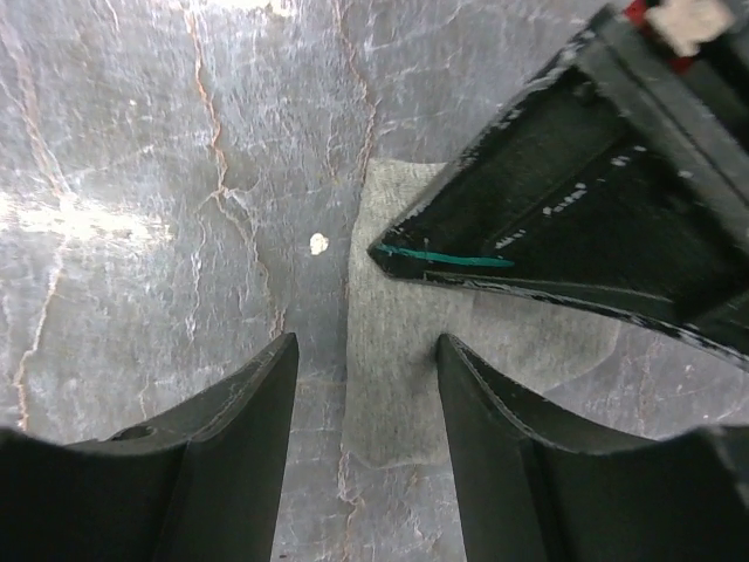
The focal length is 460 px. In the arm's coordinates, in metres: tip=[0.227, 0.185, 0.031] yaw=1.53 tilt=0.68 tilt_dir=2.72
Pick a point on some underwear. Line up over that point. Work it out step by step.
Underwear: at (392, 363)
Where the gripper would land: (351, 327)
Offset right in the image ≈ 0.015 m
Offset up in the image ≈ -0.015 m
Image right, in the arm's axes = (cos(yaw), sin(yaw)) = (cos(1.53), sin(1.53)) = (0.041, 0.999)
Image up, in the arm's axes = (-sin(yaw), cos(yaw)) = (-0.999, 0.041)
Move = offset right × image right + offset up × image up = 0.015 × (0.041, 0.999) + (-0.015) × (-0.999, 0.041) = (0.016, 0.014) m
New position = tip + move = (0.227, 0.185) + (0.016, 0.014) = (0.243, 0.199) m
Distance to move = √(0.016² + 0.014²) = 0.021 m
Lined up already (within 0.02 m)? 0.021 ≥ 0.02, so no
